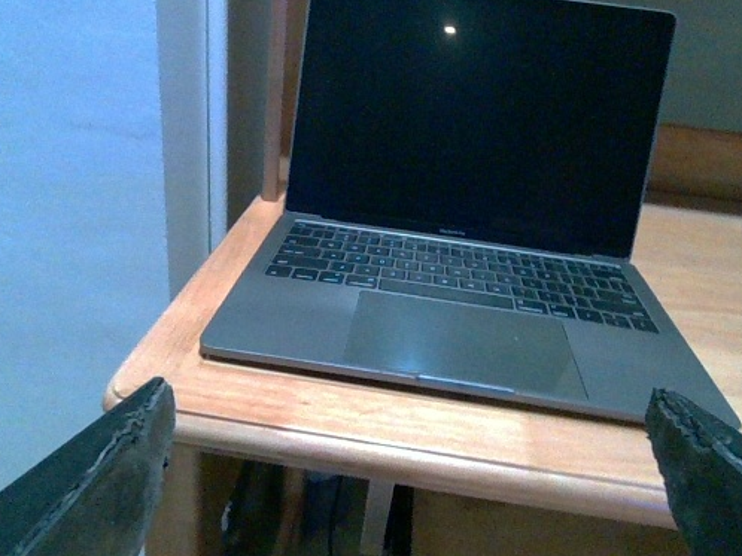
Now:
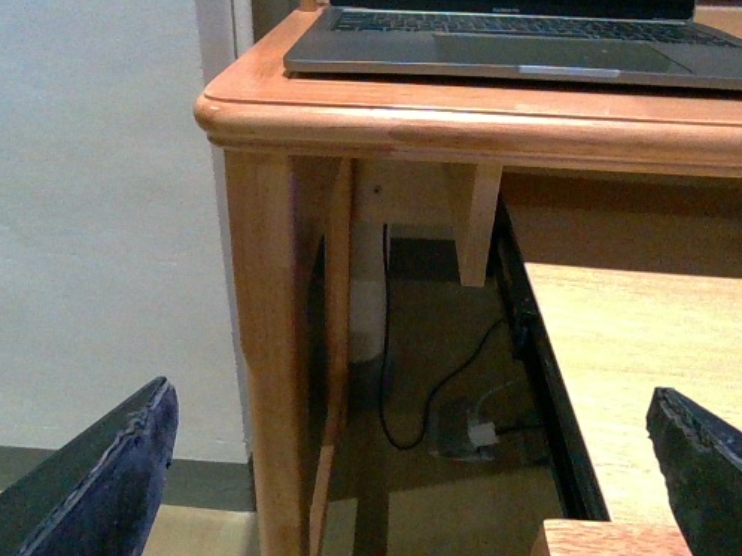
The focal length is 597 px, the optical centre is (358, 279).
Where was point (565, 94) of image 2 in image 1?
[459, 410]
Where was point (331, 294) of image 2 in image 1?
hidden
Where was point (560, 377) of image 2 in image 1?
out of view
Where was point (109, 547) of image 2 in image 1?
on the gripper
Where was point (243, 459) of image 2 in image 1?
out of view
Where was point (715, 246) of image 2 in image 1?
[603, 549]
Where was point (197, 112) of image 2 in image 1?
[104, 404]
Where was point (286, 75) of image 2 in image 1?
[201, 354]
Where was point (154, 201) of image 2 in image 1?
[111, 347]
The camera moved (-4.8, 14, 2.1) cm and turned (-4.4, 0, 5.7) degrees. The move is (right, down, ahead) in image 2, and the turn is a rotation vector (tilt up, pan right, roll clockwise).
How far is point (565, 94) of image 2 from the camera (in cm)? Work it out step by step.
In image 1: (459, 410)
Lens distortion: small
Corrected for the turn = (459, 410) rotated by (4.4, 0, -5.7) degrees = (468, 352)
Disparity in y = 352 - 94 = 258 px
Pixels from centre = 352 - 279 = 73 px
Depth = (focal length * move down - pixels from centre * move ahead) / disparity = (597 * 14 - 73 * 2.1) / 258 = (8358 - 153.3) / 258 = 8204.7 / 258 = 31.8 cm
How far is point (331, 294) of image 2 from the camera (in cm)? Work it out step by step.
In image 1: hidden, so can't triangulate
Depth ≈ 90.5 cm
